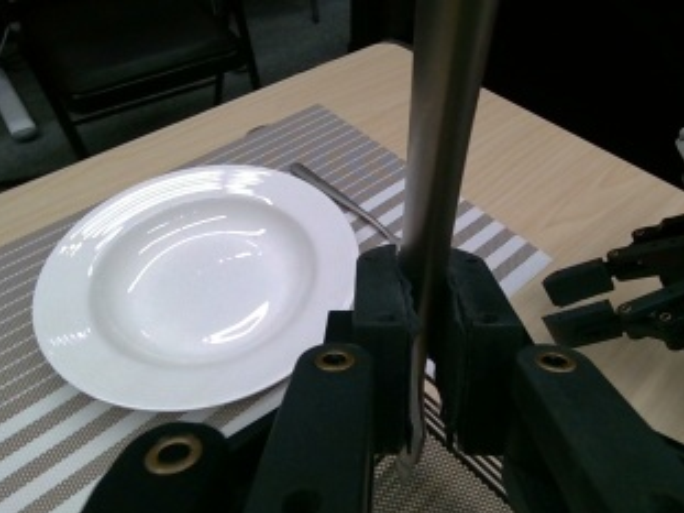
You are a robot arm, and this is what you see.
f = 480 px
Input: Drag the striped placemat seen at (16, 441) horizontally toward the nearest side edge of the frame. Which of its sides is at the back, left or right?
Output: right
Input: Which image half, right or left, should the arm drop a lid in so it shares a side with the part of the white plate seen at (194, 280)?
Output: left
